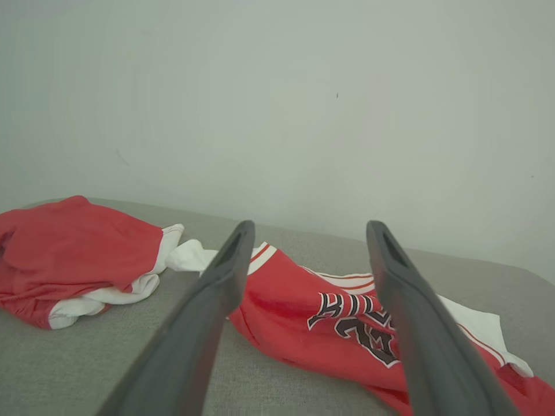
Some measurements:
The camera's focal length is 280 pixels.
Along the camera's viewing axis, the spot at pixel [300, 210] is 65.1 cm out.
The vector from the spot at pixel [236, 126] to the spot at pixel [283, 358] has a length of 44.4 cm.
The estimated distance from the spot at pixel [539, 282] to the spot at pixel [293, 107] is 65.4 cm.
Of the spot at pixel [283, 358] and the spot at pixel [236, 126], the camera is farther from the spot at pixel [236, 126].
